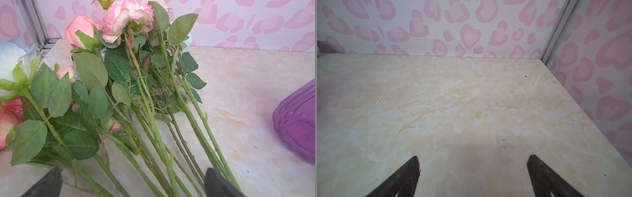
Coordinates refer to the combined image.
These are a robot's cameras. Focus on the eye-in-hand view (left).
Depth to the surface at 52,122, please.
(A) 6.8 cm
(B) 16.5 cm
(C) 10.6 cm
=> (B)
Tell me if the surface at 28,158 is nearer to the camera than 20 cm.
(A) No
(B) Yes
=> (B)
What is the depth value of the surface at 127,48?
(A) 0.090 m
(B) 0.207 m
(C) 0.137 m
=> (B)
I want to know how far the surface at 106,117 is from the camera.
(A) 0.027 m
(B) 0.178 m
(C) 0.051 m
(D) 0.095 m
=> (B)
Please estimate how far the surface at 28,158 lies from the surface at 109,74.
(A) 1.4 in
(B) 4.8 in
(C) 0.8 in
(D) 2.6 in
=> (B)
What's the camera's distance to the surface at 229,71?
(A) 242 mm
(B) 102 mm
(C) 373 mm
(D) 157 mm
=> (C)
